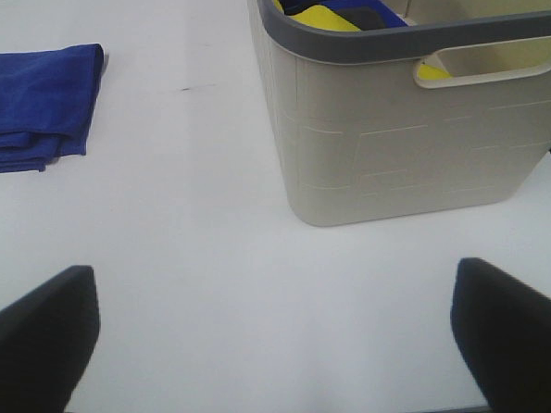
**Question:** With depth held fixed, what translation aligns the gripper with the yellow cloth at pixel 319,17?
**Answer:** Right 5.8 centimeters, then up 5.3 centimeters.

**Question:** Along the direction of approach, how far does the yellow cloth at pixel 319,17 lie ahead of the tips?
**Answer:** ~41.3 centimeters.

